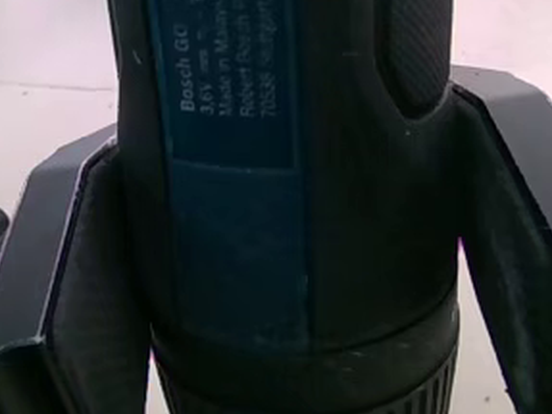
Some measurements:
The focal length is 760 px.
Operator: Between the point at (376, 391) and the point at (429, 183), how far is it? Report lengths in metres. Answer in JSON.
Robot: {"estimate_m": 0.024}
Operator: distance camera the point at (435, 334)
Report lengths in metres. Answer in JSON.
Robot: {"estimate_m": 0.087}
Operator: depth of the point at (376, 391)
Report lengths in metres. Answer in JSON.
Robot: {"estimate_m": 0.085}
Operator: Calculate the distance from the point at (435, 172) to the point at (158, 174). Report lengths in metres. Answer in JSON.
Robot: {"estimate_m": 0.028}
Operator: Need depth of the point at (327, 413) from the camera. Report lengths in metres. Answer in JSON.
Robot: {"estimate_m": 0.085}
